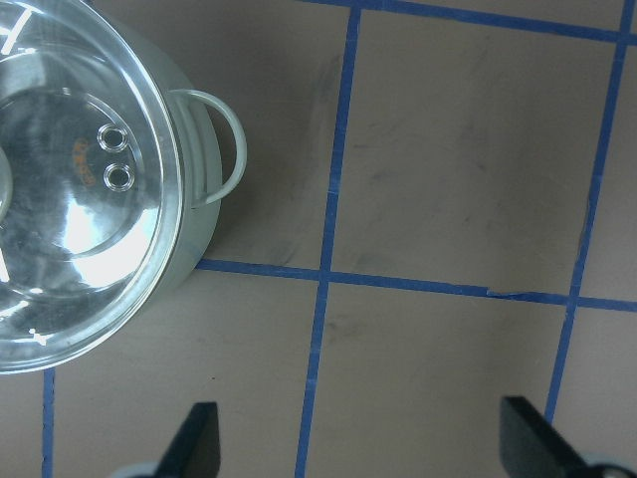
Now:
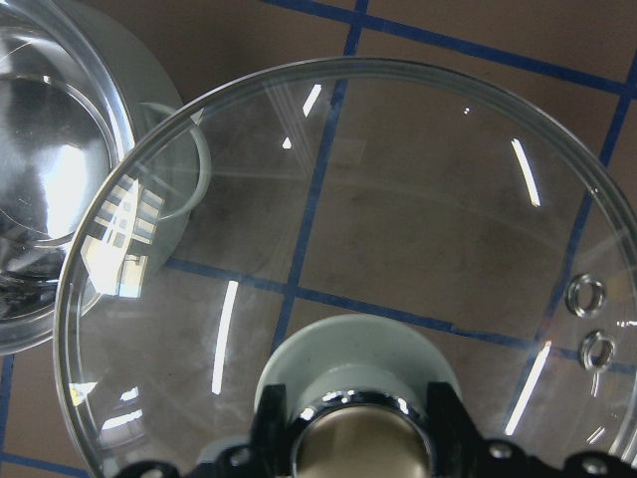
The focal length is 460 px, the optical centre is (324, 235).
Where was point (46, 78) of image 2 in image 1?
[66, 89]
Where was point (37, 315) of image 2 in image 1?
[91, 318]
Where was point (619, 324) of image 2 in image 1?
out of view
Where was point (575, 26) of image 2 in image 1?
out of view
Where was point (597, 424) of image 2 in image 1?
out of view
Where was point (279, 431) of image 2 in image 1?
on the gripper
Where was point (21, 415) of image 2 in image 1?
[67, 440]
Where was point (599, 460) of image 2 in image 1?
on the gripper
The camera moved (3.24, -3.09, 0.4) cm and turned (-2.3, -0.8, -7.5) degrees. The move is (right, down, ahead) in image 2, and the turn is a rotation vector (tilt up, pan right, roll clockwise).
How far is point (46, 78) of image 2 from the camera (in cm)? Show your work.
Same point in image 1: (66, 89)
Lens distortion: small
With the camera's turn undone = (66, 89) rotated by (2.3, 0.8, 7.5) degrees = (93, 37)
Parallax in x = 93 - 46 = 47 px
Pixels from centre = 93 - 324 = -231 px
Depth = (focal length × move right - pixels from centre × move ahead) / parallax = (460 × 3.24 - (-231) × 0.4) / 47 = (1490.4 - (-92.4)) / 47 = 1582.8 / 47 = 33.7 cm
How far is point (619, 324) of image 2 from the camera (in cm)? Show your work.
Same point in image 1: out of view, so can't triangulate
Depth by eye ≈ 22.2 cm
